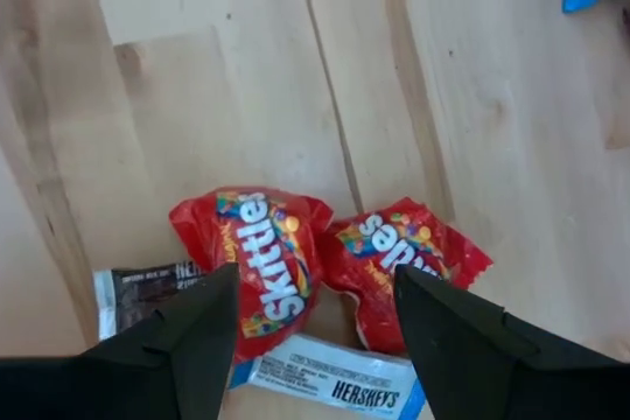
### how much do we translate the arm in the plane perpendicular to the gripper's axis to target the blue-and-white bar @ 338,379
right: 0.5 inches, down: 2.5 inches

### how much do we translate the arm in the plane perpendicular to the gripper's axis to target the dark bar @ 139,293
left: 2.7 inches, down: 1.1 inches

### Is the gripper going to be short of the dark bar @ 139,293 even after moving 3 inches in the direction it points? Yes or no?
no

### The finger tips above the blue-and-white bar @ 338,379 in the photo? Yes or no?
yes

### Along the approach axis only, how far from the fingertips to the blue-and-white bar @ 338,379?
approx. 1.1 inches

